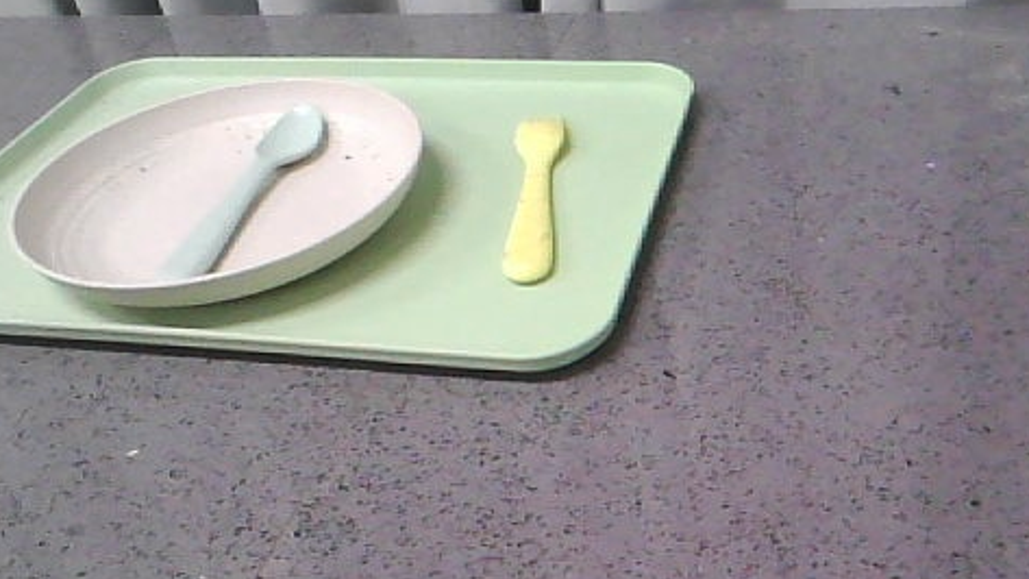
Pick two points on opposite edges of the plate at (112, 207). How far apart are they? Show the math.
Real size ≈ 19.1 cm
Opposite edges: (16, 246), (421, 145)
Size in the image = sqrt((421 - 16)^2 + (246 - 145)^2) = 417 px
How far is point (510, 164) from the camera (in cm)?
55.8
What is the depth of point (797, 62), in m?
0.62
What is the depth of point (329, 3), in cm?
76.3
